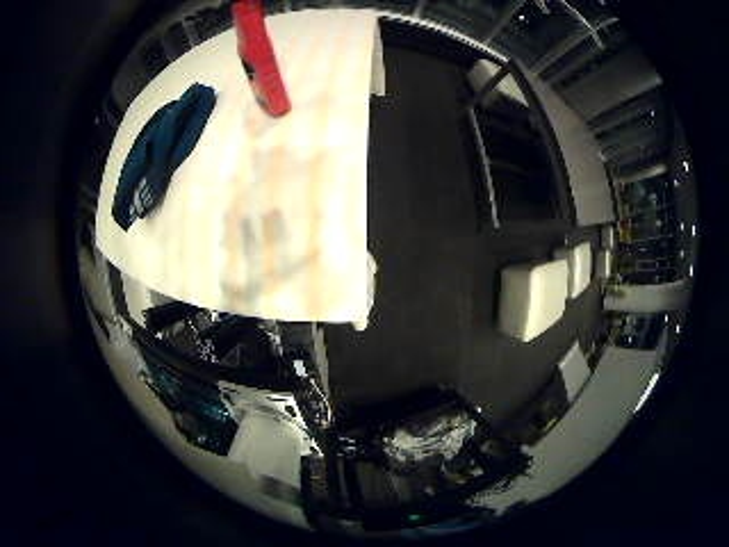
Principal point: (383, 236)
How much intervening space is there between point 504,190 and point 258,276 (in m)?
1.515

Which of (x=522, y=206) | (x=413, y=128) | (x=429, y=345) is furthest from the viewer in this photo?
(x=522, y=206)

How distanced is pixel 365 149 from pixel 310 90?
0.178 m

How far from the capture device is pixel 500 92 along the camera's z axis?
99.8 centimetres

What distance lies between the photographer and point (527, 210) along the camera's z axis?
1.224 metres

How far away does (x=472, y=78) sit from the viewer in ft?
3.770

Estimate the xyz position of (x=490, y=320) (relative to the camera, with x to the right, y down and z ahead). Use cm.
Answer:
(76.4, 68.9, 104.1)

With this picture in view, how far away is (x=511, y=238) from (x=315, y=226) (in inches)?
55.77

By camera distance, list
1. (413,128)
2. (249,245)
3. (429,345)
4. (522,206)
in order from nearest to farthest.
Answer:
(249,245), (429,345), (413,128), (522,206)

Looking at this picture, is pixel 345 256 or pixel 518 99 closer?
pixel 345 256

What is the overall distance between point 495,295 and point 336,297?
4.154 ft

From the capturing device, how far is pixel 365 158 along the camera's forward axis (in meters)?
0.267

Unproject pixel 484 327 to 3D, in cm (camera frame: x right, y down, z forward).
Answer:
(70.2, 72.6, 102.3)

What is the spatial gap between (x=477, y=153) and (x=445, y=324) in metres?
1.239

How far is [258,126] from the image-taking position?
0.230m

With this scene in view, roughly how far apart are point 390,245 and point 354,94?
0.755 meters

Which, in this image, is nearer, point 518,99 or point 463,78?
point 518,99

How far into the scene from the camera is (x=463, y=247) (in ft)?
3.419

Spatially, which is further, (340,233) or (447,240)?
(447,240)

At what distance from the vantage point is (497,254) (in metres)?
1.106

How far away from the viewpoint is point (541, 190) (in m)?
1.315

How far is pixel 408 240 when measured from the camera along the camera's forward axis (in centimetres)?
96.5

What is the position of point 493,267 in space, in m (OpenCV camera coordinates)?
(0.755, 0.294, 1.084)
